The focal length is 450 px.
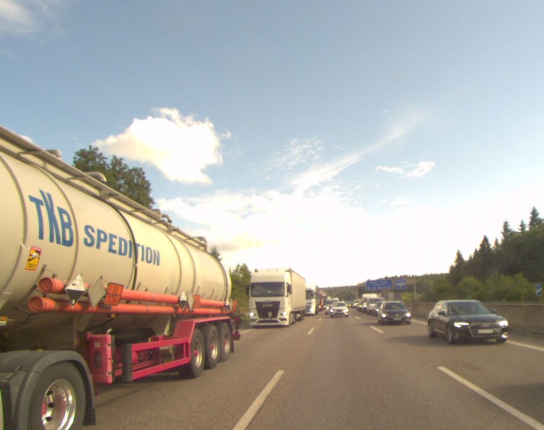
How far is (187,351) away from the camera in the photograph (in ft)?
29.0

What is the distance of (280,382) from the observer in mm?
8936

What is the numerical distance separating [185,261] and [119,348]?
2.36 m

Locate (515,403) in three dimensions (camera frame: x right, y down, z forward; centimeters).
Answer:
(374, 283, 608)

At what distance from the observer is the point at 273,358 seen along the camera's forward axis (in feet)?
43.2

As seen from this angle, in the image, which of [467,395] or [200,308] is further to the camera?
[200,308]

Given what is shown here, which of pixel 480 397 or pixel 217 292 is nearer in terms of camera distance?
pixel 480 397

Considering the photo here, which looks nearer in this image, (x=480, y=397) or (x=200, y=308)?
(x=480, y=397)

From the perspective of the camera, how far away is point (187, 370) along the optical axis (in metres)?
8.97

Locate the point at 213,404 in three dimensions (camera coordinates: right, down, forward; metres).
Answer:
(-0.97, 3.18, 7.31)

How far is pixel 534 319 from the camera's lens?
53.9 feet

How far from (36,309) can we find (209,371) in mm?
5818

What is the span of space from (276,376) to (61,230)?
19.1ft

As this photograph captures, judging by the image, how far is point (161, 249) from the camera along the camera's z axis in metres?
8.98

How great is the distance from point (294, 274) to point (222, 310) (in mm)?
20310

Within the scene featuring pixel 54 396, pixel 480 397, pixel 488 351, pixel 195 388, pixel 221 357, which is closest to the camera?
pixel 54 396

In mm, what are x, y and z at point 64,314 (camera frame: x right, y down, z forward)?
(-2360, 1183, 5452)

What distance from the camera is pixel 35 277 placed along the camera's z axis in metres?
5.16

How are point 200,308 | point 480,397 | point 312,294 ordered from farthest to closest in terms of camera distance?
point 312,294 → point 200,308 → point 480,397

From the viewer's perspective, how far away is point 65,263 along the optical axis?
18.3 feet

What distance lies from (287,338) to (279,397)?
13.2 m

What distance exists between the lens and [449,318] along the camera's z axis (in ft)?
46.9

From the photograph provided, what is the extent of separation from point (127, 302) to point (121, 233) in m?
1.18
